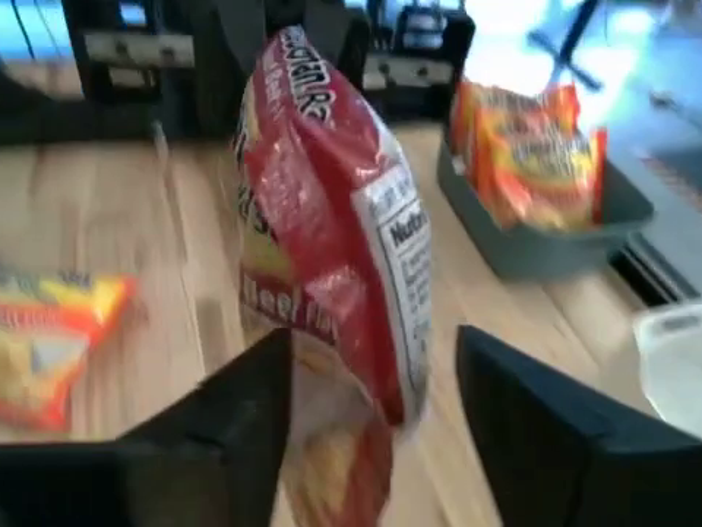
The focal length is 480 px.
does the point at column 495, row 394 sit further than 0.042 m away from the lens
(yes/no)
yes

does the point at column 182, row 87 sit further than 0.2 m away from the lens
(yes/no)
yes

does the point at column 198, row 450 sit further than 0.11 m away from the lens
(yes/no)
no

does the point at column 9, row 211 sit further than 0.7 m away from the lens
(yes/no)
no

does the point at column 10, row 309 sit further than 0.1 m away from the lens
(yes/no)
yes

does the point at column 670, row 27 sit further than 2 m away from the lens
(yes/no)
yes

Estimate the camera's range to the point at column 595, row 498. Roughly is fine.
0.06 m

